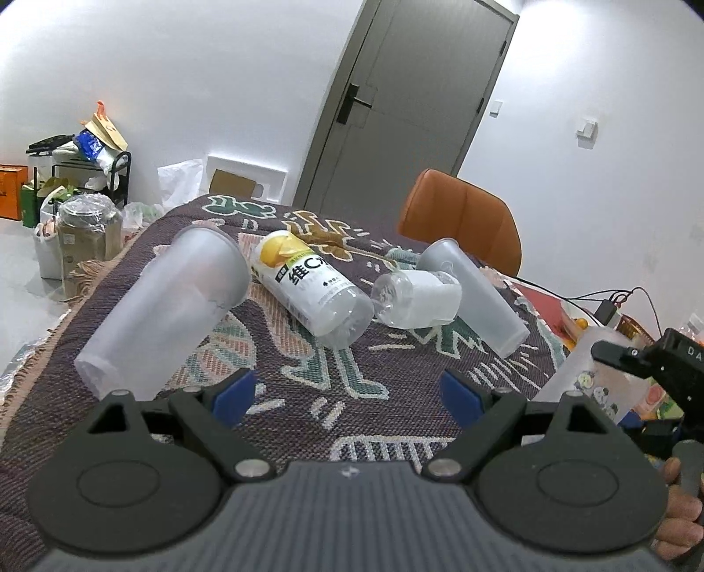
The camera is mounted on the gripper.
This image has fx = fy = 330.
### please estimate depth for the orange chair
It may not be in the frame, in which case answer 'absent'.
37.5 inches

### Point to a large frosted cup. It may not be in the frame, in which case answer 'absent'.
(166,308)

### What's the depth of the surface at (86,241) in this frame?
35.8 inches

